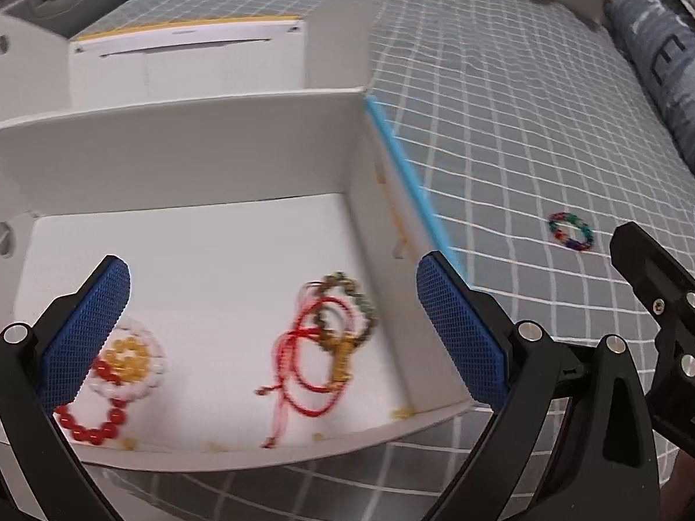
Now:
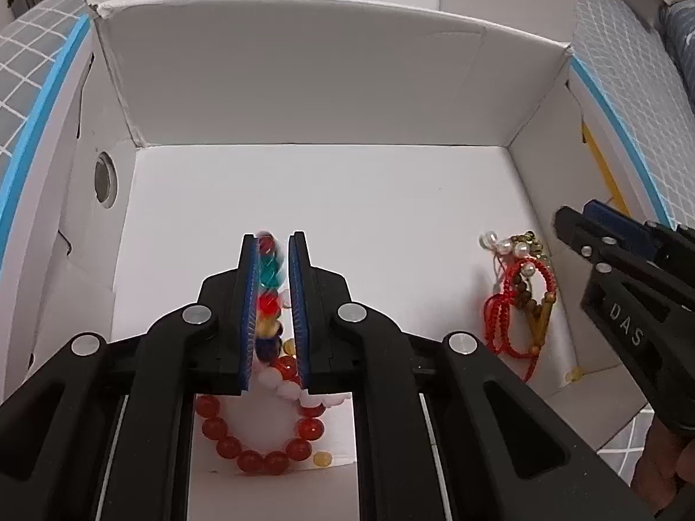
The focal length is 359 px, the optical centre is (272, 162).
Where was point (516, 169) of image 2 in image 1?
[349, 213]
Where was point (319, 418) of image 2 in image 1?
[123, 410]
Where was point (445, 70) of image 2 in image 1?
[228, 141]
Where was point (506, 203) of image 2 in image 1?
[326, 247]
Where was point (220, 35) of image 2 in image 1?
[54, 142]
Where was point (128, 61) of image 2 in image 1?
[10, 162]
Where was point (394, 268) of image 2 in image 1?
[195, 305]
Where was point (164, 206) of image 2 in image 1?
[47, 258]
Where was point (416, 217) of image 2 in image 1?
[224, 264]
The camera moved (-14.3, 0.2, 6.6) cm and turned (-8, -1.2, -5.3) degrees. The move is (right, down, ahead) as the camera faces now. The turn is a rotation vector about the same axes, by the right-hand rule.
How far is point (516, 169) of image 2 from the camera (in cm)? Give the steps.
In image 1: (349, 213)
Lens distortion: too large to triangulate
Estimated depth ≈ 27.0 cm
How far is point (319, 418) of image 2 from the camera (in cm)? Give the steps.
In image 1: (123, 410)
Lens distortion: too large to triangulate
Estimated depth ≈ 15.7 cm
